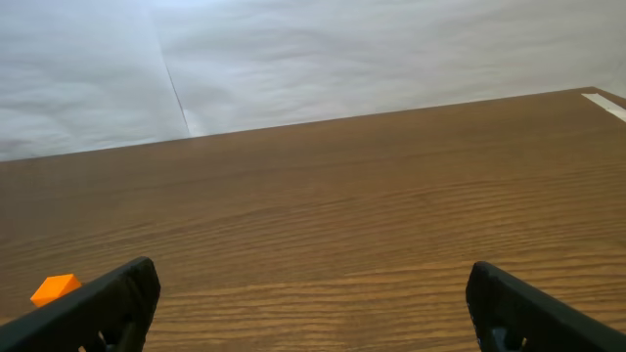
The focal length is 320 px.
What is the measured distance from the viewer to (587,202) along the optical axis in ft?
1.159

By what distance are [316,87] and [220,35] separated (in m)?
0.187

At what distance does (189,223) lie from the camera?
40.8 cm

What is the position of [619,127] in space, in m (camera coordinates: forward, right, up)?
(0.483, 0.467, 0.078)

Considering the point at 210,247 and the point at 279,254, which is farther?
the point at 210,247

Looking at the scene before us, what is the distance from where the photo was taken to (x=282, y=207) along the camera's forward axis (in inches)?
16.23

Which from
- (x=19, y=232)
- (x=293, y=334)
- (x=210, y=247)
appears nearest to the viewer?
(x=293, y=334)

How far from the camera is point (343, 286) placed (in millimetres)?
299

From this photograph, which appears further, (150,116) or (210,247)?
(150,116)

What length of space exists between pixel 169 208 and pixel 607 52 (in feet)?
2.613

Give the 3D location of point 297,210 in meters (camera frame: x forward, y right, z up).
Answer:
(0.404, -0.017, -0.040)

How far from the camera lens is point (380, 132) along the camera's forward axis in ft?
1.841

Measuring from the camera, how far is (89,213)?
455 millimetres

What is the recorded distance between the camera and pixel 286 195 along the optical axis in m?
0.437

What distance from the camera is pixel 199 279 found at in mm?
328

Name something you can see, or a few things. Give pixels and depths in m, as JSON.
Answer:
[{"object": "orange cube", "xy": [56, 287], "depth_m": 0.307}]

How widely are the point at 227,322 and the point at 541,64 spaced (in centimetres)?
67.7

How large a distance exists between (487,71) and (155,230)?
0.619 metres
